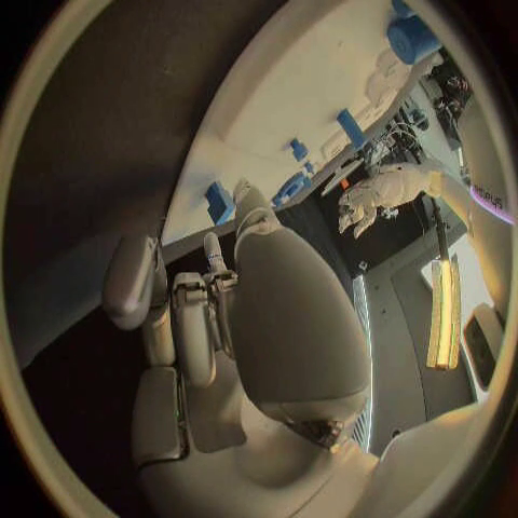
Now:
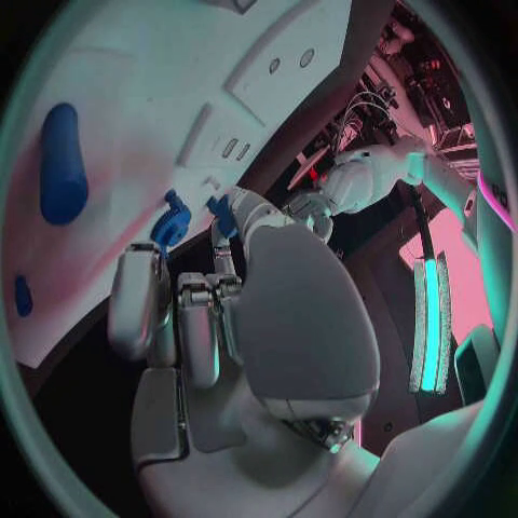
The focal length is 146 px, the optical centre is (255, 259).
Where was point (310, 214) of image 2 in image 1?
[361, 203]
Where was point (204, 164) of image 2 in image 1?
[325, 154]
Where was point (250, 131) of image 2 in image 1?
[343, 143]
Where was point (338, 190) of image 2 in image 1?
[381, 189]
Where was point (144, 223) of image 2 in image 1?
[290, 173]
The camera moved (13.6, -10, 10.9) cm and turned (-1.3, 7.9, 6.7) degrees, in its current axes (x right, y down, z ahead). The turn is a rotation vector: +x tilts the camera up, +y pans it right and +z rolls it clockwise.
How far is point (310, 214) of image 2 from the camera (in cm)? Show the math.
Match in image 1: (361, 203)
Lens distortion: too large to triangulate
Estimated depth ~ 28.2 cm
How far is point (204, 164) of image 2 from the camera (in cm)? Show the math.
Match in image 1: (325, 154)
Lens distortion: too large to triangulate
Estimated depth ~ 13.6 cm
